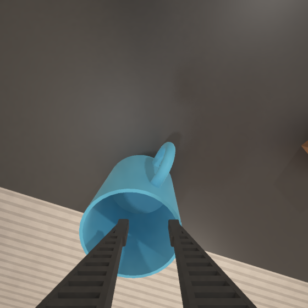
Of the mug located at (139, 210) and the spot at (128, 252), the one with the larger depth is the mug located at (139, 210).
The spot at (170, 191) lies at roughly 18.8 cm from the camera.
Relative to the camera, the spot at (46, 134) sits at a depth of 24.9 cm.
Comparing how far the spot at (4, 297) and the spot at (165, 253) are from the camera, the nearer is the spot at (165, 253).
The spot at (291, 116) sits 24.1 cm from the camera.
Seen from the camera, the spot at (29, 82) lies at a depth of 23.3 cm.
